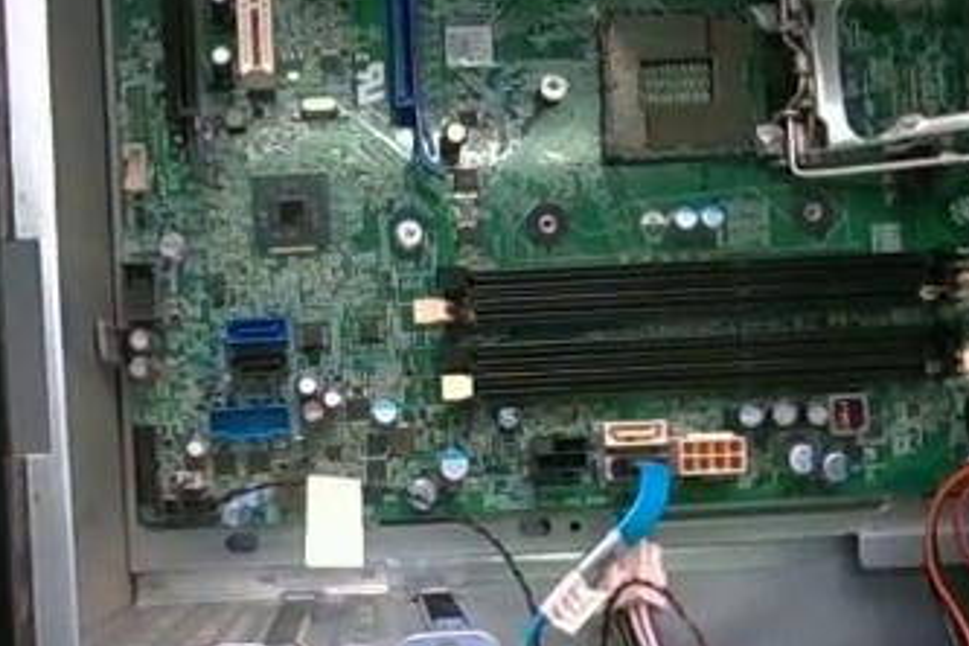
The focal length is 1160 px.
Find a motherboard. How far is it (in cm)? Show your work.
Position in the image: (490, 237)
Endpoints: (116, 136), (927, 118)
Apparent size = √((927 - 116)² + (136 - 118)²) = 811 px
Real size ≈ 22.7 cm
Distance = focal length · real size / apparent size = 1160 · 22.7 / 811 = 32.5 cm
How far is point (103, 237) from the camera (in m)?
0.319
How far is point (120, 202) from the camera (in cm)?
32.8
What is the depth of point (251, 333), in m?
0.323
